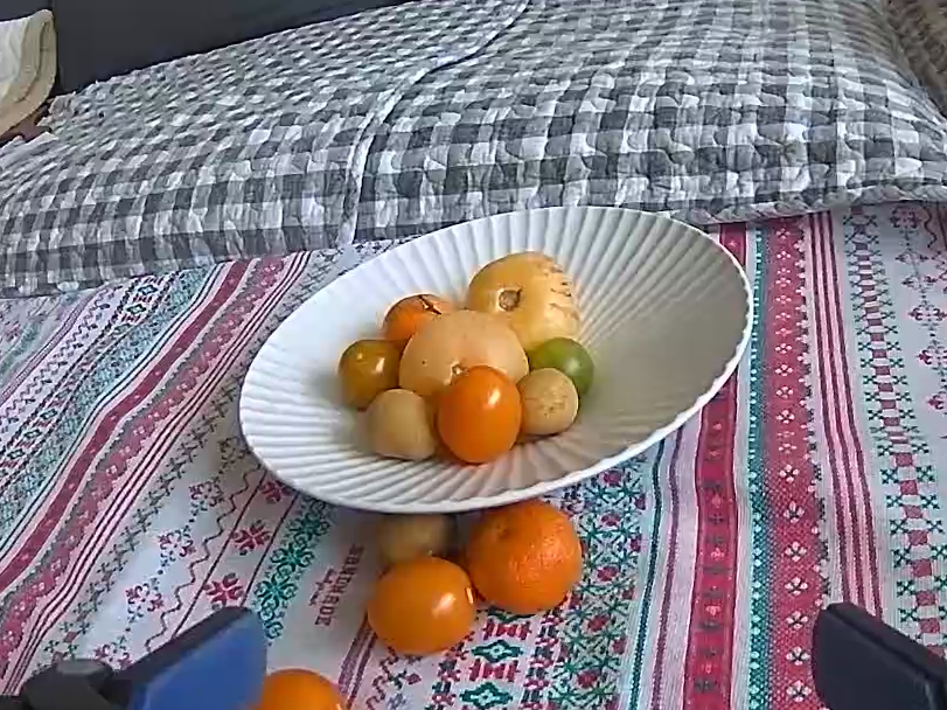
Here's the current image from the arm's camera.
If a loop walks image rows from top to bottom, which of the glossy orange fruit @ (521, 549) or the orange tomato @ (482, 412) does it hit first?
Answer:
The orange tomato
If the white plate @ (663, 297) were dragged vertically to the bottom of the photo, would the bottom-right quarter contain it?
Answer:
Yes
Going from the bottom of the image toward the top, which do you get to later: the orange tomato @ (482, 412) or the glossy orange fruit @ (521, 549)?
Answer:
The orange tomato
